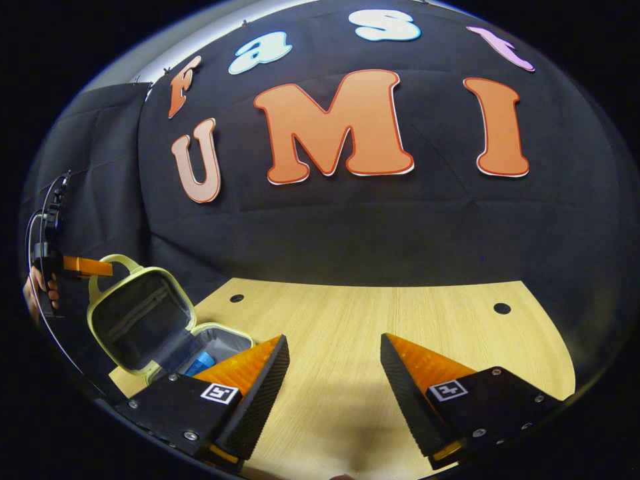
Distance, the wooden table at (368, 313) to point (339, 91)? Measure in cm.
61.5
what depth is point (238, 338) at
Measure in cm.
42.2
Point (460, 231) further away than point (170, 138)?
nope
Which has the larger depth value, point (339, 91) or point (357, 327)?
point (357, 327)
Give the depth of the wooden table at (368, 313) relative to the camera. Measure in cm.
52.0
